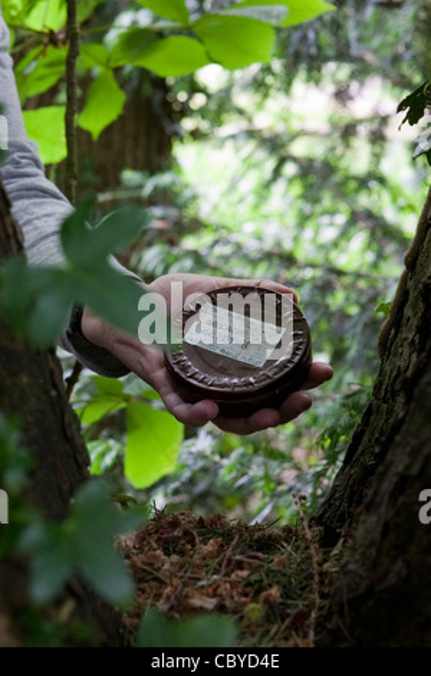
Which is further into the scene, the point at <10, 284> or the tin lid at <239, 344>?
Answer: the tin lid at <239, 344>
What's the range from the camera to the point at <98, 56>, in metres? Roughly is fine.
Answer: approx. 1.13 metres
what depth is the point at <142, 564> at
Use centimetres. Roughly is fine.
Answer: approx. 77 centimetres
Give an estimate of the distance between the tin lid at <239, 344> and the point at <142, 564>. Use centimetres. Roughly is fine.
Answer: approx. 26 centimetres
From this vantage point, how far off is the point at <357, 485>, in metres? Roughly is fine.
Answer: approx. 0.80 metres
